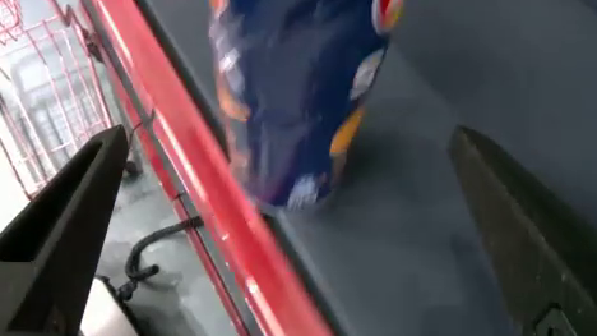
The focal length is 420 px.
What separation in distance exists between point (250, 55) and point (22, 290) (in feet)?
0.32

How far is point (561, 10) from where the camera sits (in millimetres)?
338

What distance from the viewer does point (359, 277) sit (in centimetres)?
23.3

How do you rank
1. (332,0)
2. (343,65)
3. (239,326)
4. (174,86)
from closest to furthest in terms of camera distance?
(332,0) → (343,65) → (174,86) → (239,326)

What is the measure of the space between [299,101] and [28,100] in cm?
145.0

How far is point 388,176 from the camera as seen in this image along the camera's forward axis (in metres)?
0.26

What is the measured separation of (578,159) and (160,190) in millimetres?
1092

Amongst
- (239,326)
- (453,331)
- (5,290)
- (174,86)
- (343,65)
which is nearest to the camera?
(5,290)

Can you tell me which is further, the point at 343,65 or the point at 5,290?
the point at 343,65

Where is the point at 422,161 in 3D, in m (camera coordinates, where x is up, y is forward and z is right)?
(0.004, 0.268, 0.076)

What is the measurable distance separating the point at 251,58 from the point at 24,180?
131.5 centimetres

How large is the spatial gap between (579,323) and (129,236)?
121.7cm

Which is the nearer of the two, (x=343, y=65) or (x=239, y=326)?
(x=343, y=65)

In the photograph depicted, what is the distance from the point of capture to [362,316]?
0.22 meters

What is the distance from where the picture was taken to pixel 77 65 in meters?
1.32

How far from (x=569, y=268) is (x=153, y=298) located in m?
1.18

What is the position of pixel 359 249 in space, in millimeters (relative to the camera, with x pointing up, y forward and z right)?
(-45, 240, 33)

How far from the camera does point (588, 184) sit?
0.27 metres

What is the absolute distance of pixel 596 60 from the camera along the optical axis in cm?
31.6

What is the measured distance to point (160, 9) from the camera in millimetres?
307

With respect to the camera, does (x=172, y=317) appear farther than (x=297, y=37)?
Yes

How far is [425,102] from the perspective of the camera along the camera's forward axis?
29.0 centimetres

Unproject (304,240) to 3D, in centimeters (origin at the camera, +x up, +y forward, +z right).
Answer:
(-4.1, 23.8, 0.3)
